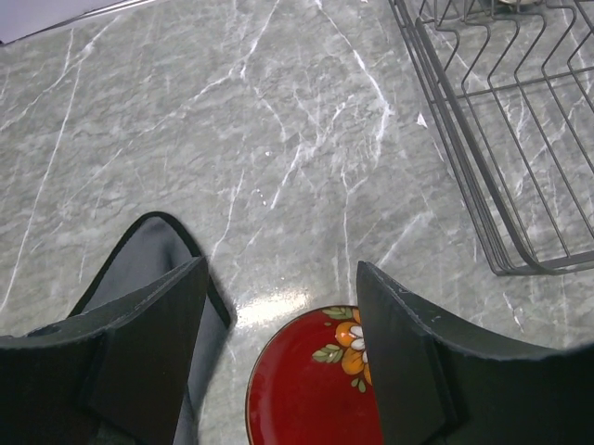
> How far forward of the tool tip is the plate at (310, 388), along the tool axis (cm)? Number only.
0.5
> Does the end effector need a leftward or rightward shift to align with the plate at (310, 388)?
right
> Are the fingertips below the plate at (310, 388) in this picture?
no
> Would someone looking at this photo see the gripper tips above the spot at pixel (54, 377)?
yes
